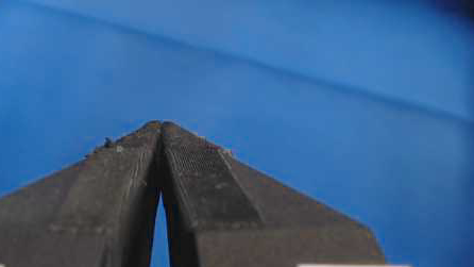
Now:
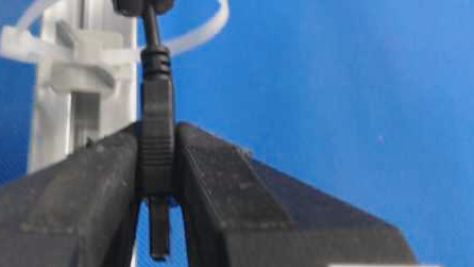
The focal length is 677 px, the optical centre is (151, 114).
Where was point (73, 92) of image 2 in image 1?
out of view
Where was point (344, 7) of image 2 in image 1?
out of view
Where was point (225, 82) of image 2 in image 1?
out of view
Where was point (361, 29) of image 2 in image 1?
out of view
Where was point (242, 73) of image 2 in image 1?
out of view
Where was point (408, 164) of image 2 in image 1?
out of view
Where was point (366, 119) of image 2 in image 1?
out of view
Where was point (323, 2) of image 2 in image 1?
out of view
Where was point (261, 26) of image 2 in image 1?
out of view
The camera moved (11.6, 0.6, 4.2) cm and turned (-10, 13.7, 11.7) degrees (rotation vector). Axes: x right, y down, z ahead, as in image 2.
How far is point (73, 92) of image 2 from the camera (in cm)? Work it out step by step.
In image 1: out of view, so can't triangulate
Depth by eye ≈ 19.4 cm
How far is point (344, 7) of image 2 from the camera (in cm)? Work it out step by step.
In image 1: out of view, so can't triangulate
Depth by eye ≈ 26.0 cm
